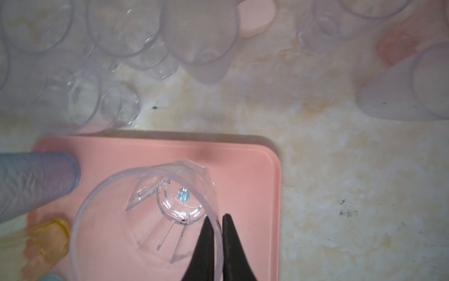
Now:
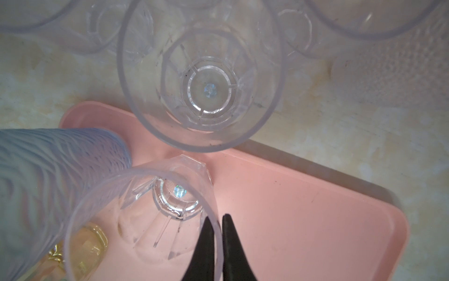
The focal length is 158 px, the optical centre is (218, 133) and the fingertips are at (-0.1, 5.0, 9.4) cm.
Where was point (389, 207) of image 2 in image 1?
[264, 148]
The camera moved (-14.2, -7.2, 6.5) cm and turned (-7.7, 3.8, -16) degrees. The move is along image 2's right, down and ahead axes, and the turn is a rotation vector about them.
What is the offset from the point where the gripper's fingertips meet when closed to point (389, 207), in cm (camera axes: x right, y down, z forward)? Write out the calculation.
Match in image 1: (264, 148)
Lens distortion: small
Without the rotation = (264, 148) rotated by (7.7, -3.8, 16) degrees = (250, 137)
Parallax in x = 250 − 389 = -139 px
Pixels from centre = 250 − 218 = 32 px
Depth = (focal length × move right − pixels from centre × move ahead) / parallax = (158 × (-14.2) − 32 × 6.5) / (-139) = (-2243.6 − 208) / (-139) = -2451.6 / (-139) = 17.6 cm
Right of the camera ≈ 19.1 cm
Down from the camera ≈ 7.7 cm
From the fingertips = (right, down, depth) − fingertips = (19.1, 7.7, 17.6) − (-0.1, 5.0, 9.4) = (19.2, 2.7, 8.2) cm
Would the fingertips close on that exact spot? no
